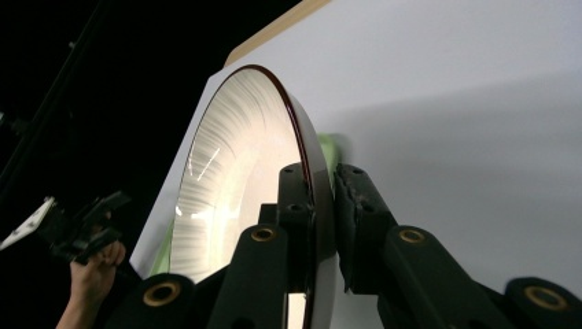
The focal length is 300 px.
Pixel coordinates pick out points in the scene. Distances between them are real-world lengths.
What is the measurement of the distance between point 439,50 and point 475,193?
0.13 metres

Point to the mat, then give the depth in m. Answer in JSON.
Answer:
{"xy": [332, 145], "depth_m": 0.290}

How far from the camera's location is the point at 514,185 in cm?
16.6

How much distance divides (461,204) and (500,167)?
0.100ft

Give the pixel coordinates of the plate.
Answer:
(235, 165)

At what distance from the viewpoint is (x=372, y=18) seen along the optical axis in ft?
1.08

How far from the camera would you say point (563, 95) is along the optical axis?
0.16m

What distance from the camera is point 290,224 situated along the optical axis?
7.4 centimetres

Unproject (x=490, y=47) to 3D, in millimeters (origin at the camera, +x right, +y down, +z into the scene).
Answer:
(139, -82, 206)

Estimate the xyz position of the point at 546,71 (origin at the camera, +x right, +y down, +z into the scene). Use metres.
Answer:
(0.150, -0.054, 0.173)

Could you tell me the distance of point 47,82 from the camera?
1.02 metres

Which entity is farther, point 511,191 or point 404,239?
point 511,191

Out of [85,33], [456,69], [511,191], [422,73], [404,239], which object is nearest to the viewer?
[404,239]

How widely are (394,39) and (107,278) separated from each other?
606 millimetres

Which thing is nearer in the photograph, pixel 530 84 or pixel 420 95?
pixel 530 84

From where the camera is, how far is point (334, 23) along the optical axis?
393 mm

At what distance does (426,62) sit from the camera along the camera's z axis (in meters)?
0.25

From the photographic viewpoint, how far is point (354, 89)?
1.007 feet

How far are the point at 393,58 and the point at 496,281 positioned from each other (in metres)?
0.20
